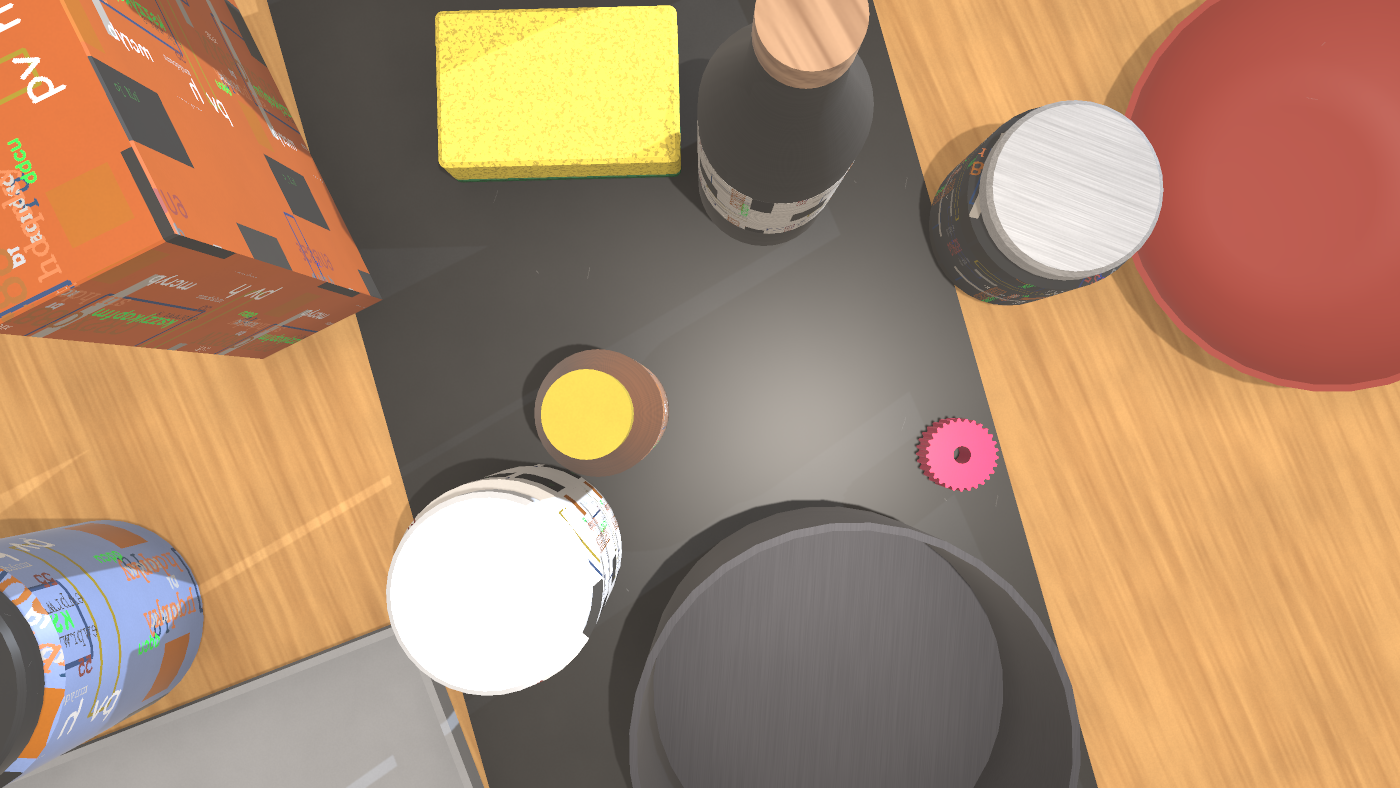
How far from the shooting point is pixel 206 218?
1.166 ft

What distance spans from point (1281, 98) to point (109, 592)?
54.7 centimetres

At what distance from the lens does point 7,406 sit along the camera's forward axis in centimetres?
53.9

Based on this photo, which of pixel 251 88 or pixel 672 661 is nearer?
pixel 251 88

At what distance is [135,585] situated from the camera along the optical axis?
0.48 m

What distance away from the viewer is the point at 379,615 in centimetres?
53.9

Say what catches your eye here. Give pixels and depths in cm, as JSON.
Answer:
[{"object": "bottle", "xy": [600, 412], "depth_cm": 38.7}]

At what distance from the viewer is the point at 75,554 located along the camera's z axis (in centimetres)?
46.3

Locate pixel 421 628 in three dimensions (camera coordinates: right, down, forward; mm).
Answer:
(-97, 82, 407)

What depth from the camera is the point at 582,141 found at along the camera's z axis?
1.643ft

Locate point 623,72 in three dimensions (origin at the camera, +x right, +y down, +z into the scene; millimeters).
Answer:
(-33, -137, 501)

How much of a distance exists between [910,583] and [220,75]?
35.8 centimetres

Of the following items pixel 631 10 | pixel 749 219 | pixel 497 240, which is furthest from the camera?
pixel 497 240

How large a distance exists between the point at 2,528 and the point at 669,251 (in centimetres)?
33.2

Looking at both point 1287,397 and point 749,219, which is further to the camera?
point 1287,397

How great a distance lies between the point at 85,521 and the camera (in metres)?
0.54

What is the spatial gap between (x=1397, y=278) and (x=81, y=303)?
1.742ft

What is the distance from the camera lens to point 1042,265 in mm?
435
